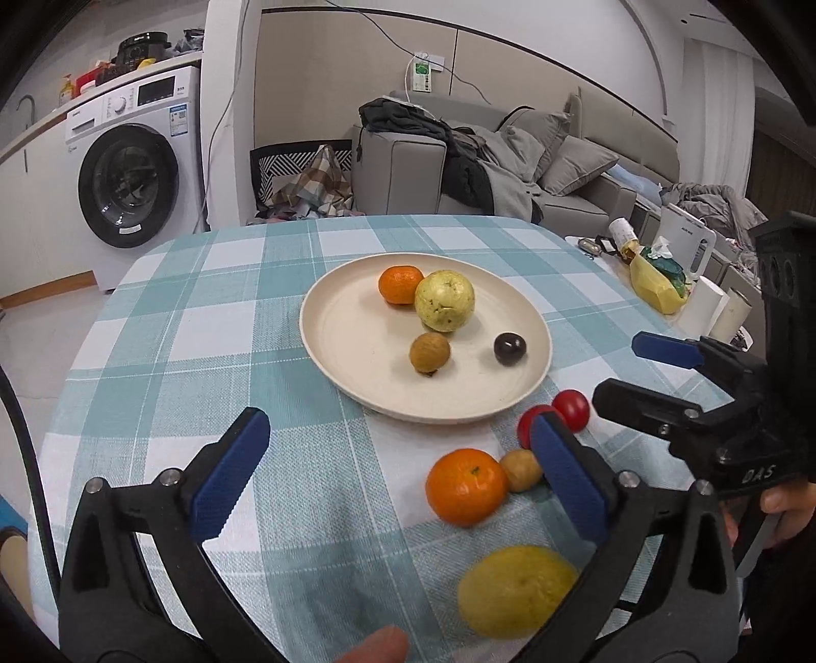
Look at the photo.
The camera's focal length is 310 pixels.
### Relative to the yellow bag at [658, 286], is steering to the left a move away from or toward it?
Away from

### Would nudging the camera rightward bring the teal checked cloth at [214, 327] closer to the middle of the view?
No

